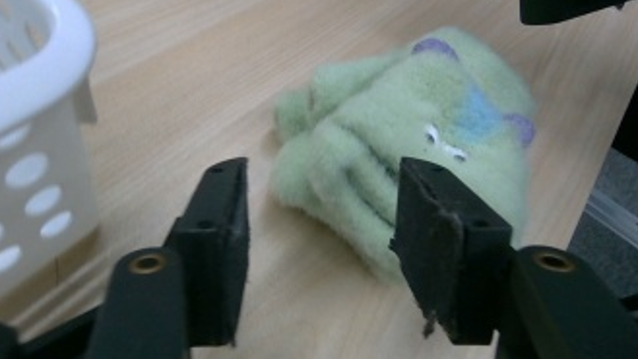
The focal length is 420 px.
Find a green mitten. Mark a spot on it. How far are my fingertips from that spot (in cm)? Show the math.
Where the fingertips would meet: pixel (326, 189), depth ≈ 11.4 cm
Green mitten: pixel (431, 103), depth ≈ 13.9 cm
Ahead = object depth − fingertip depth = 13.9 − 11.4 = 2.5 cm
Right of the fingertips ≈ 3.7 cm
Down from the fingertips ≈ -2.7 cm
Straight-line distance = √(ahead² + right² + down²) = √(2.5² + 3.7² + (-2.7)²) = 5.2 cm
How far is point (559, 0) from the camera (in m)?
0.153
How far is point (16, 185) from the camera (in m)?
0.092
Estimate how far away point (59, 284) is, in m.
0.129
